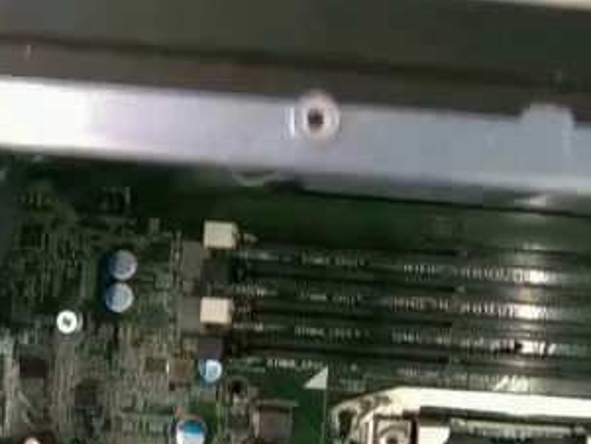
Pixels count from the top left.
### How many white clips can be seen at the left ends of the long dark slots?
There are two white clips.

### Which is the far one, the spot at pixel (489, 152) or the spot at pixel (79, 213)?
The spot at pixel (79, 213).

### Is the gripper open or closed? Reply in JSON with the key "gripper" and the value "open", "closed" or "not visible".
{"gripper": "not visible"}

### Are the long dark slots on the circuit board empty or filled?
The slots look empty.

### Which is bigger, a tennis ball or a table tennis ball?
A tennis ball is bigger than a table tennis ball.

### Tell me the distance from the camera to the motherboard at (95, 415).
About 21.8 centimetres.

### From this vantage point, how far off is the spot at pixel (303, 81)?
About 7.6 centimetres.

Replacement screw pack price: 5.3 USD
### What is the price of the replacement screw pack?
The replacement screw pack costs 5.3 USD.

